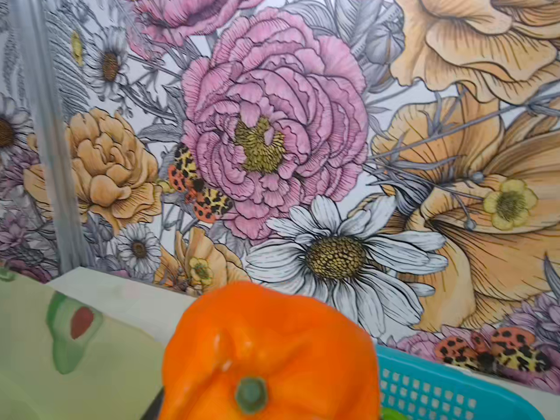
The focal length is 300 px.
Would you say the spot at [428, 54] or the round orange fruit at [267, 383] is farther from the camera?
Answer:
The spot at [428, 54].
Estimate the distance between the camera and the spot at [373, 283]. Roughly is fine.
Answer:
53 cm.
Between the round orange fruit at [267, 383] and the spot at [373, 283], what's the distance? Roughly is fine.
Answer:
49 cm.
